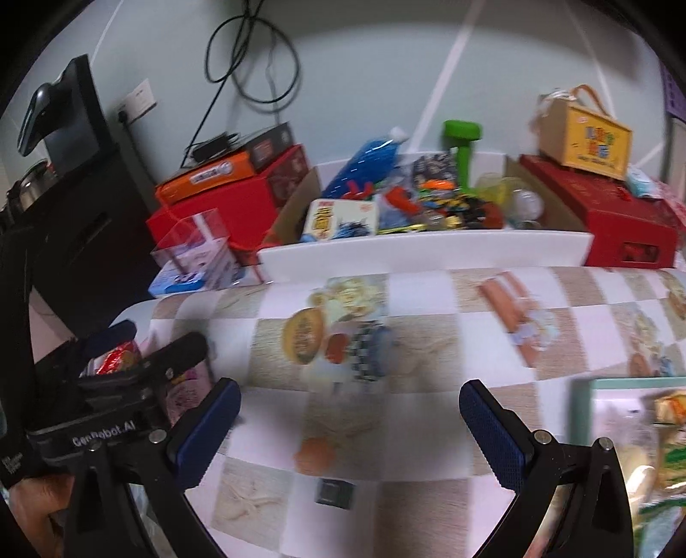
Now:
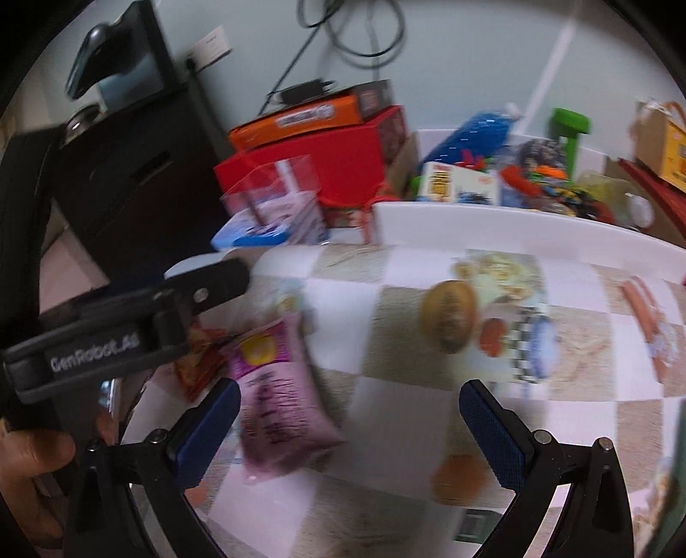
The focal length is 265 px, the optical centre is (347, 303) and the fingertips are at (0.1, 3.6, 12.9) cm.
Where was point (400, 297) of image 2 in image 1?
[269, 326]
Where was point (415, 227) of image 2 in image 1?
[292, 265]
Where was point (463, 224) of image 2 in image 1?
[328, 257]
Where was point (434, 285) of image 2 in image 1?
[294, 314]
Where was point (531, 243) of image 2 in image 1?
[393, 261]
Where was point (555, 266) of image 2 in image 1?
[404, 281]
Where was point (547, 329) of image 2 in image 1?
[385, 337]
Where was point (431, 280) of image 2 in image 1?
[292, 311]
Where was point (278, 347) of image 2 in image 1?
[190, 370]
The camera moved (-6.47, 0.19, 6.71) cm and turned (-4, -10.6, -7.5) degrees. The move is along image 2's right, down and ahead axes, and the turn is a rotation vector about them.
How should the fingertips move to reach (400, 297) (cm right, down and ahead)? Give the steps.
In image 1: (269, 326)
Lens distortion: small
Without the rotation = (269, 326) rotated by (4, 10.6, 7.5) degrees = (319, 300)
Shift in x = 319 - 400 = -81 px
Pixels from centre = 319 - 347 = -28 px
Depth = (focal length * move right - pixels from centre * move ahead) / shift = (265 * (-6.47) - (-28) * 6.71) / (-81) = (-1714.55 - (-187.88)) / (-81) = -1526.67 / (-81) = 18.8 cm
Right of the camera = (x - centre x) * depth / focal length = (400 - 347) * 18.8 / 265 = 3.8 cm
Down from the camera = (y - centre y) * depth / focal length = (297 - 303) * 18.8 / 265 = -0.4 cm
From the fingertips = (right, down, depth) - fingertips = (3.8, -0.4, 18.8) - (0.1, 3.6, 12.9) = (3.7, -4.0, 5.9) cm
Between the fingers? no
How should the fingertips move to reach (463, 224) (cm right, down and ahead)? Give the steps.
In image 1: (328, 257)
Lens distortion: too large to triangulate
Estimated depth ~ 20.7 cm
Right of the camera ~ 10.1 cm
Down from the camera ~ -6.8 cm
From the fingertips = (right, down, depth) - fingertips = (10.1, -6.8, 20.7) - (0.1, 3.6, 12.9) = (10.0, -10.4, 7.8) cm
Between the fingers? no
